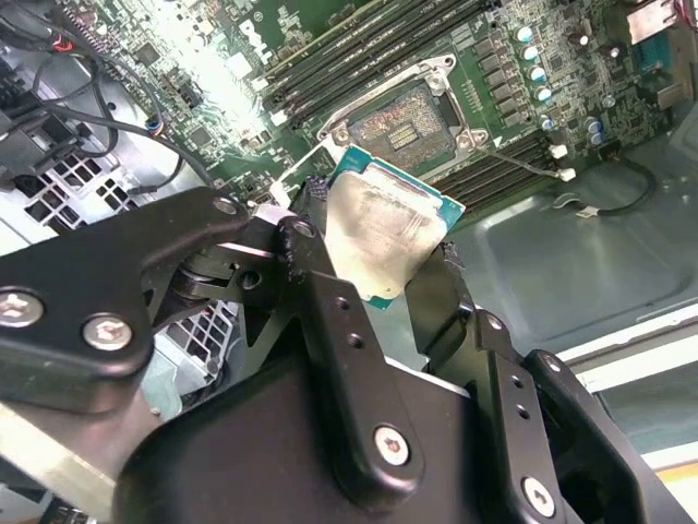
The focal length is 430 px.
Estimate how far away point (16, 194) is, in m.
0.254
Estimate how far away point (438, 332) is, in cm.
12.9
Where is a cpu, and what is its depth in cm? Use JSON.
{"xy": [382, 235], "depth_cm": 14.6}
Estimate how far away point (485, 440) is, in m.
0.078
